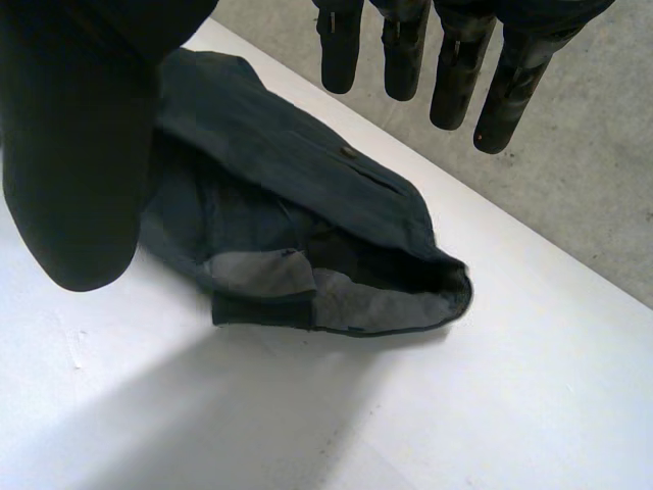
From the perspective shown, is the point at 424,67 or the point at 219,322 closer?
the point at 219,322

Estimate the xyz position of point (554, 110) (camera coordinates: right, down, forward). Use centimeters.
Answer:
(33.6, -19.0, 57.9)

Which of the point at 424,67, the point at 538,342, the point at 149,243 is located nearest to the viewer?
the point at 149,243

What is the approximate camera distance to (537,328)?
0.37 m

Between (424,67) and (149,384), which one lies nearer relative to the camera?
(149,384)

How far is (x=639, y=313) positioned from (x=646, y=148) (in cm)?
22.5

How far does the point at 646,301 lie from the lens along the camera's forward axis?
584 mm

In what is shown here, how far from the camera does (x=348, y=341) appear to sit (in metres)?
0.25

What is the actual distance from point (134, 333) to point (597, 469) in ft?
0.98

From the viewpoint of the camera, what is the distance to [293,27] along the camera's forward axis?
757 millimetres

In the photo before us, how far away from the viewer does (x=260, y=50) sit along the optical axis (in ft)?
2.63

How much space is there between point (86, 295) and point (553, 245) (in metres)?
0.64

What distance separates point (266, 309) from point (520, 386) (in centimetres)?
19.9

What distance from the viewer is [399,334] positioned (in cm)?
27.3

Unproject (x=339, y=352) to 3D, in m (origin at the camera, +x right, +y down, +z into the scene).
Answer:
(0.010, 0.065, 0.237)

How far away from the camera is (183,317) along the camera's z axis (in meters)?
0.21

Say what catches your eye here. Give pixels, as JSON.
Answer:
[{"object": "small button", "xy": [350, 150]}]

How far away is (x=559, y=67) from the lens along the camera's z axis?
0.56m
